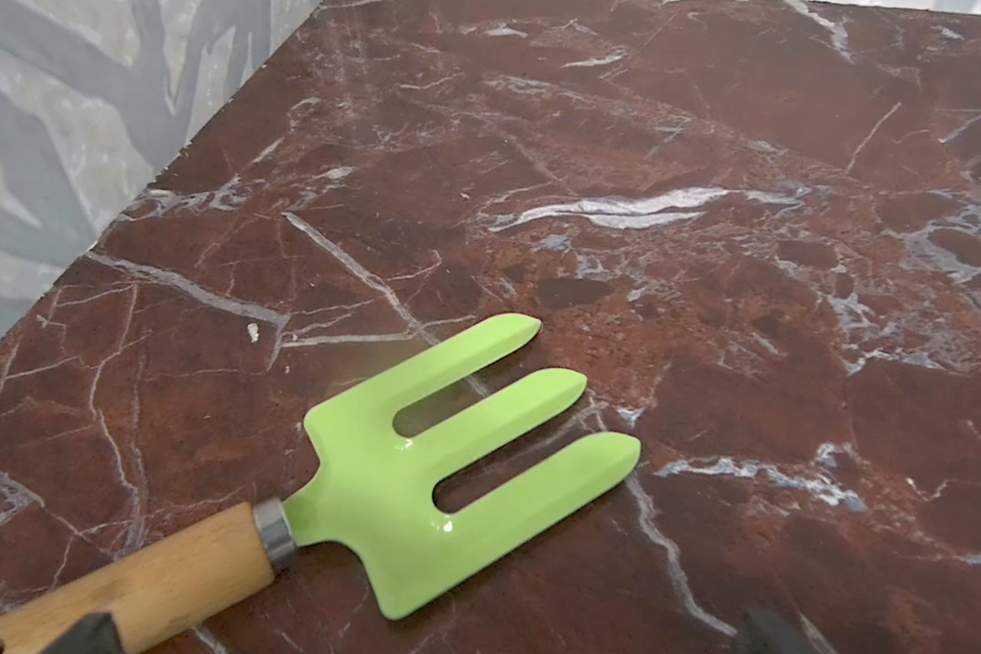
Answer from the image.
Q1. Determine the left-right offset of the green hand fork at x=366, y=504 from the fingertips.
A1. left 1.7 centimetres

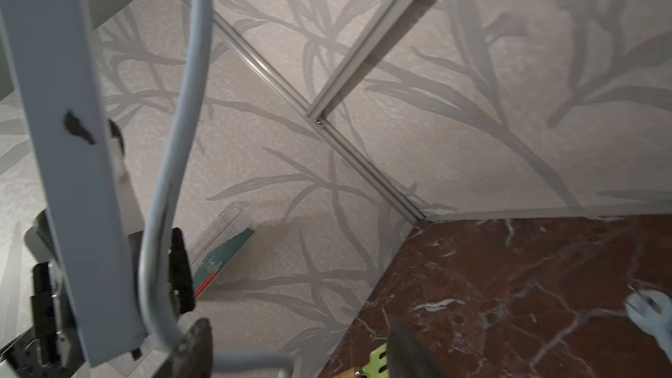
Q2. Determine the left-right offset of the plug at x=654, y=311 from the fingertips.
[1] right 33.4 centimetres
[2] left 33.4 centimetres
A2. 1

